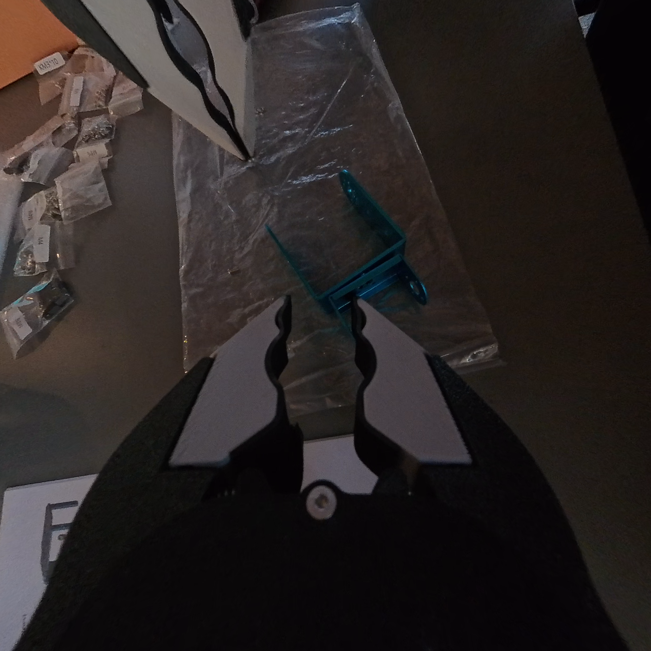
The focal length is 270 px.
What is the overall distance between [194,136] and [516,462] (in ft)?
0.940

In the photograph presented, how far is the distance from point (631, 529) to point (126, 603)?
0.176 metres

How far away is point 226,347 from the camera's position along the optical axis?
0.097 metres

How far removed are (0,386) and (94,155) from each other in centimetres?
20.1

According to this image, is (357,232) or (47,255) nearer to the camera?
(357,232)

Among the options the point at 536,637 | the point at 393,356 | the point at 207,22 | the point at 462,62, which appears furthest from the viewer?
the point at 462,62

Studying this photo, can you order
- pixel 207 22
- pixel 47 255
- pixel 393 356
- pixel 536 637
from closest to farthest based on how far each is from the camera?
pixel 536 637, pixel 393 356, pixel 207 22, pixel 47 255

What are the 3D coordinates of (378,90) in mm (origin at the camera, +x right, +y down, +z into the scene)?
(38, -168, 195)

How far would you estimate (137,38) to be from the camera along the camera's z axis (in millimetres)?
129

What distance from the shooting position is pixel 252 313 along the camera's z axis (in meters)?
0.173

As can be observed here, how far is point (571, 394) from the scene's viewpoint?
0.128m

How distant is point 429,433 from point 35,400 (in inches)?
10.18

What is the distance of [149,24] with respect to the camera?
4.98 inches

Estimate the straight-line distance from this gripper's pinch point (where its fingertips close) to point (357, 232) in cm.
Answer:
5.1

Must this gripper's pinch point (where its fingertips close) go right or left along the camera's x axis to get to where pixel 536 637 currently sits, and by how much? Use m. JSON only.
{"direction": "right", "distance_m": 0.029}

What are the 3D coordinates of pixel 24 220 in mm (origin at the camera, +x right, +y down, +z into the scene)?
(-261, -91, 237)

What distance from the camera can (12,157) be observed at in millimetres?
256

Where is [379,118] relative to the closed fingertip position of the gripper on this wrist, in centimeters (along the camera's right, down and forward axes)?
(3.7, -12.9, 3.6)

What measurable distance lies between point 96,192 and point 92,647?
0.290 metres

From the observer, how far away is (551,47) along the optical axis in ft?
0.574

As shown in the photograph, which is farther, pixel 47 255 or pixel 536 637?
pixel 47 255

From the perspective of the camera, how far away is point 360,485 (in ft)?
0.446

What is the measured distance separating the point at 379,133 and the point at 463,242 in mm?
98

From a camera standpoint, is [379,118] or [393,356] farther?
[379,118]

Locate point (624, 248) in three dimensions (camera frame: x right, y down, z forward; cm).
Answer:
(15.1, -3.9, 13.8)

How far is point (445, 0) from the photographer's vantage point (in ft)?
0.666

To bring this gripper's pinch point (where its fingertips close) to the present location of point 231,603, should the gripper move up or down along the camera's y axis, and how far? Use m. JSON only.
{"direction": "down", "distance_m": 0.055}
